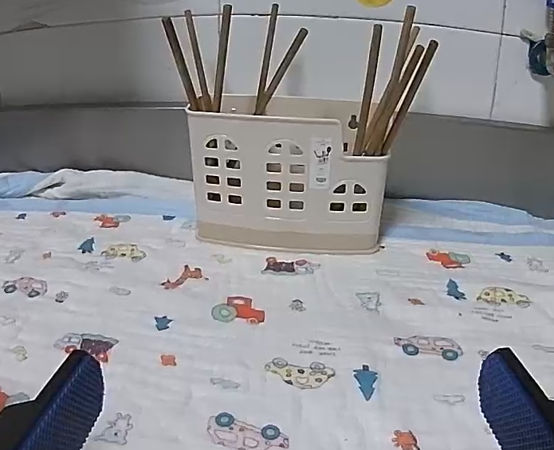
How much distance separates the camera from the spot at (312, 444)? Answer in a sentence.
From the viewpoint of this photo, the spot at (312, 444) is 29.8 centimeters away.
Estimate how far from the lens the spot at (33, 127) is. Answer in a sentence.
The spot at (33, 127) sits 59.1 centimeters from the camera.
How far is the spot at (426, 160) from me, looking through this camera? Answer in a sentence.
The spot at (426, 160) has a depth from the camera of 56.3 centimeters.
